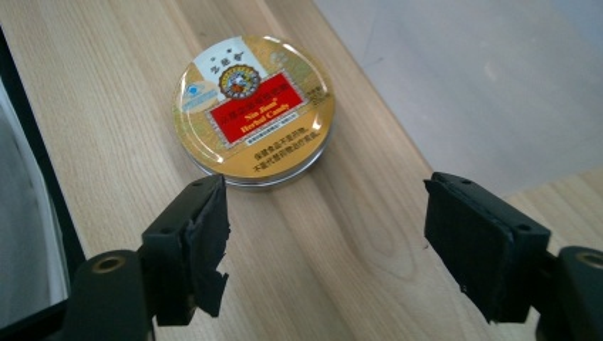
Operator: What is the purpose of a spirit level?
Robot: A spirit level is used to check whether a surface is horizontal or vertical.
Operator: From where this photo was taken, how far away is the spot at pixel (x=73, y=117), in meters?
Robot: 0.154 m
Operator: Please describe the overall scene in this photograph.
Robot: A round, shiny container with a printed lid rests on a light surface with a visible grain. Two dark gripper fingers extend into view from the lower left and lower right. A plain greyish area is visible at the upper right.
Operator: What is the direct line distance between the tin seen at (x=253, y=112) and the spot at pixel (x=334, y=273), in meters?
Robot: 0.077 m
Operator: What's the depth of the spot at pixel (x=334, y=273) in this frame, in meters?
Robot: 0.133 m
Operator: The tin seen at (x=253, y=112) is how far from the camera, in meters?
Robot: 0.130 m
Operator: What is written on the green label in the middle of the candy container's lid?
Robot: The label in the middle of the lid is red rather than green, and it reads "Herbal Candy" along with other text.
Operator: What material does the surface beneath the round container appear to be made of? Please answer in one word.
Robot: Wood
